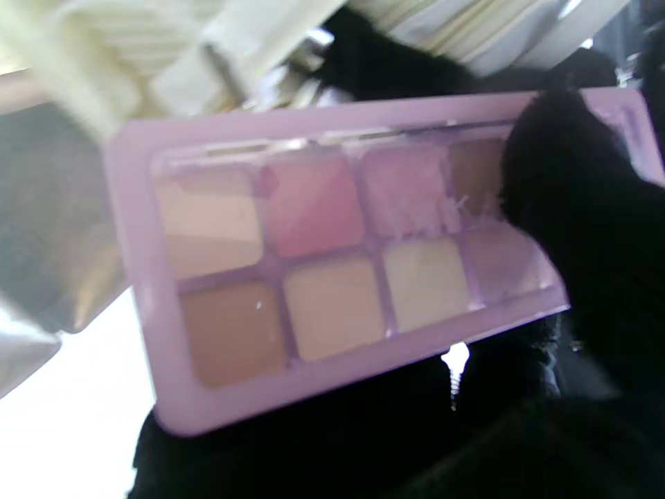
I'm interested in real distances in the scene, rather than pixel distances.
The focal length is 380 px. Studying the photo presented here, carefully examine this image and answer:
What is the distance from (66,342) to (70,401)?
1.93 inches

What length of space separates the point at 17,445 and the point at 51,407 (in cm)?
3.1

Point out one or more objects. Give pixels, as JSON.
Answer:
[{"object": "palette", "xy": [339, 263]}]

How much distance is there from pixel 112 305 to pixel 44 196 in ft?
0.38

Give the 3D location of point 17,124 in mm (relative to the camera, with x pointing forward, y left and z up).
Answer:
(370, 288, 115)

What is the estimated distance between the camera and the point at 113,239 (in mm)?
396

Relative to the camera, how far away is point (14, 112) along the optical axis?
37.2 cm

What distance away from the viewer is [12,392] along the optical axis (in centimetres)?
30.8

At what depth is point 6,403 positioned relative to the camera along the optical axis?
304 mm

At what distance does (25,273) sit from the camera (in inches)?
13.16

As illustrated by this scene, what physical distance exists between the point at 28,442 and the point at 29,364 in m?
0.06

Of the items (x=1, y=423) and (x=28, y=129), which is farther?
(x=28, y=129)

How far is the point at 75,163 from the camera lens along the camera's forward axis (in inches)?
15.53

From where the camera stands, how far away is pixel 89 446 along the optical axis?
33.2 cm

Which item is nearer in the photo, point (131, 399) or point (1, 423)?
point (1, 423)

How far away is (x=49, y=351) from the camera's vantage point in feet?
1.07

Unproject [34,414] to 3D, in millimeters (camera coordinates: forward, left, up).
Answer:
(315, 232, -129)
